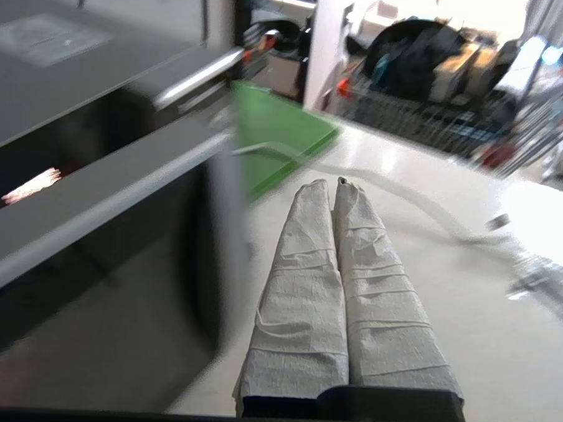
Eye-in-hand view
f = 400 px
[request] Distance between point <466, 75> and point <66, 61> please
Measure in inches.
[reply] 43.7
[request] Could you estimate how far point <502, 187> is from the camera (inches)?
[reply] 27.5
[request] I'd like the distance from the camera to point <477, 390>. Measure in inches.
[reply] 16.6
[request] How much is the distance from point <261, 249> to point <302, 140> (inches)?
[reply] 10.8
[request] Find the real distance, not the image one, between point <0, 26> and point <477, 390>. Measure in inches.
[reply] 22.6
